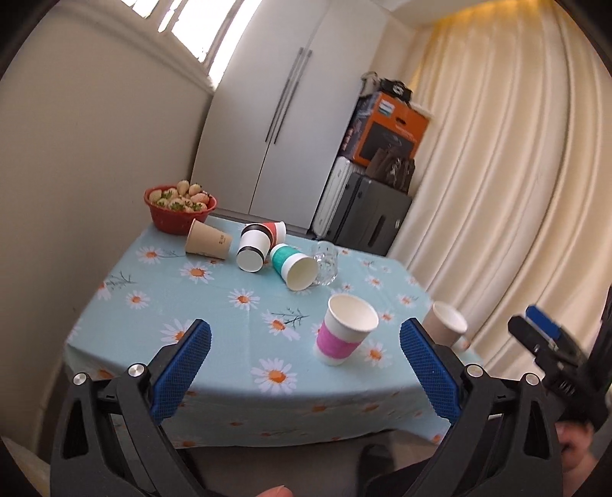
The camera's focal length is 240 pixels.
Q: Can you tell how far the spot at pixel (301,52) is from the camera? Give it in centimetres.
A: Roughly 122.2 centimetres from the viewpoint.
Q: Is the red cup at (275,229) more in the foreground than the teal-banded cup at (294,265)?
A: No
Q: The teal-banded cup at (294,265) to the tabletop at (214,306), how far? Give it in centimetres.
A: Best guess: 16.4 centimetres.
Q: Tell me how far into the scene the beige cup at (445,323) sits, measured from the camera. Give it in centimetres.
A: 40.4 centimetres, roughly.
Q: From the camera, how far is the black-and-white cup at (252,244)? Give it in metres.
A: I'd say 0.457 metres.
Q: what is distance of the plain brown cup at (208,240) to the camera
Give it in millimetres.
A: Estimated at 429 millimetres.
